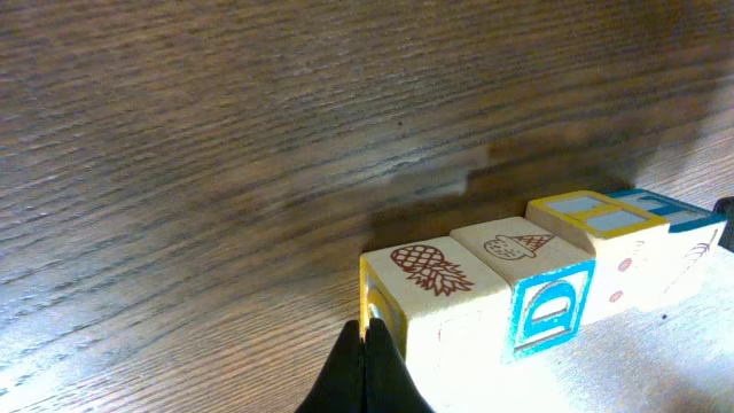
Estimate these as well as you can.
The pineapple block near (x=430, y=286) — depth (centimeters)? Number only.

9.4

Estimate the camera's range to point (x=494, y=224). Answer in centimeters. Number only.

12.3

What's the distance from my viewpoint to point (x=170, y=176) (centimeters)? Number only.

8.3

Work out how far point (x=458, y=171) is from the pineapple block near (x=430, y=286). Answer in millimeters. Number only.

38

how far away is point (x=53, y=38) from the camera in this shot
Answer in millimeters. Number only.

67

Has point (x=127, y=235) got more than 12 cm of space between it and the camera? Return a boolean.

False

